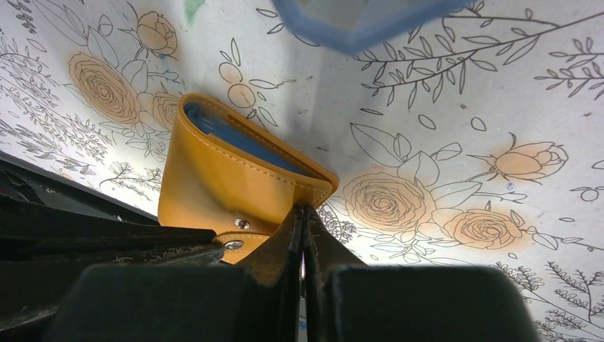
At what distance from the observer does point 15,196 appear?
0.972 ft

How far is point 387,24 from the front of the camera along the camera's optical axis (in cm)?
8.7

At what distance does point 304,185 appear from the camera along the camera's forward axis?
13.1 centimetres

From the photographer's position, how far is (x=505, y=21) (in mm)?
77

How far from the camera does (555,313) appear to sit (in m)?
0.151

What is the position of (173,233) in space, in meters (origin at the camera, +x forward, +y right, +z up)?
(0.132, -0.056, -0.025)

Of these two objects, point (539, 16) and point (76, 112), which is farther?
point (76, 112)

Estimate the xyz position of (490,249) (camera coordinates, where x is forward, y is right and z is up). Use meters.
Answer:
(0.136, 0.082, -0.033)

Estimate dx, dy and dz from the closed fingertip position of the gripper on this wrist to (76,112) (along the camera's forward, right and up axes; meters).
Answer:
(0.027, -0.131, 0.054)

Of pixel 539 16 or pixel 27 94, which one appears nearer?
pixel 539 16

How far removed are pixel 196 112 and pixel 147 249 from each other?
2.29 inches

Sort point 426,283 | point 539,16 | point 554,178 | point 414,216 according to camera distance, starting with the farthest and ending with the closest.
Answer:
point 414,216 > point 554,178 > point 539,16 > point 426,283

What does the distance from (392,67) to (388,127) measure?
2.2cm

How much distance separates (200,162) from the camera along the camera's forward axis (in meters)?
0.133

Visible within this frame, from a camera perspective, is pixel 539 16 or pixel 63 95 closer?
pixel 539 16

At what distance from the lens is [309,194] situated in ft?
0.445

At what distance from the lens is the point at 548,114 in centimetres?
8.9

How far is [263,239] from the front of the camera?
156 millimetres

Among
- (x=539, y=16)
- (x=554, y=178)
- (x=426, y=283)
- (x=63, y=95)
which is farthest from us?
(x=63, y=95)

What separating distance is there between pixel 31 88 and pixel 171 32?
121mm

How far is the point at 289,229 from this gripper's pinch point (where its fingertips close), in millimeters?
37

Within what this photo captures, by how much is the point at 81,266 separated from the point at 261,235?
0.076 m

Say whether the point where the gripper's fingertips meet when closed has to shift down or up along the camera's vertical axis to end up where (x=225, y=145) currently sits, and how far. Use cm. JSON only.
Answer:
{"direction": "up", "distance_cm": 3.0}

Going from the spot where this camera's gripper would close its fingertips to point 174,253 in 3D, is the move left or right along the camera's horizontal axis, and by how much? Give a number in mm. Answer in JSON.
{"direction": "left", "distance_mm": 53}

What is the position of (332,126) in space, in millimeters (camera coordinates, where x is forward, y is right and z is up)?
(119, 11, 19)

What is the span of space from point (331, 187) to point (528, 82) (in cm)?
8.0
